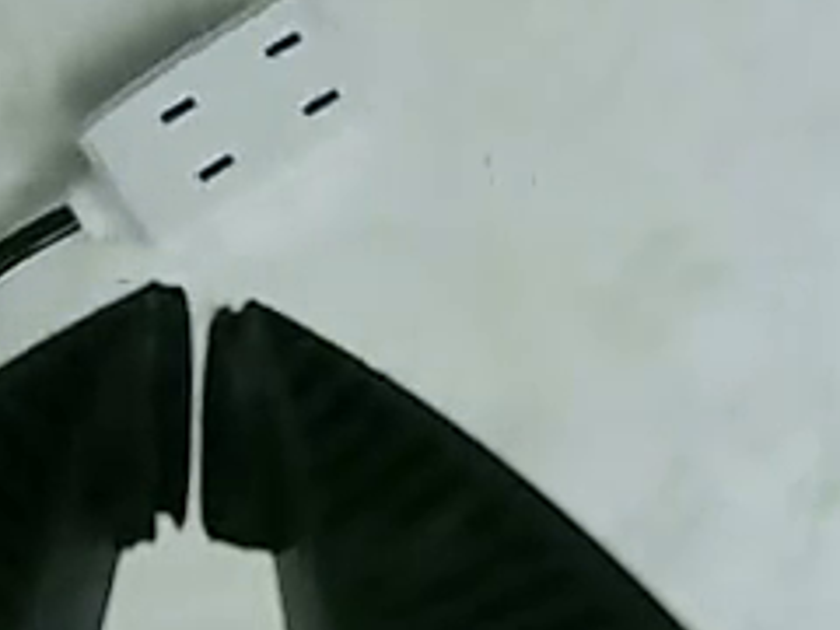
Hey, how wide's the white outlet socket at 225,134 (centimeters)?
2.7 cm.
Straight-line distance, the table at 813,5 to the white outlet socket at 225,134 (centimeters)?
11.2 cm.
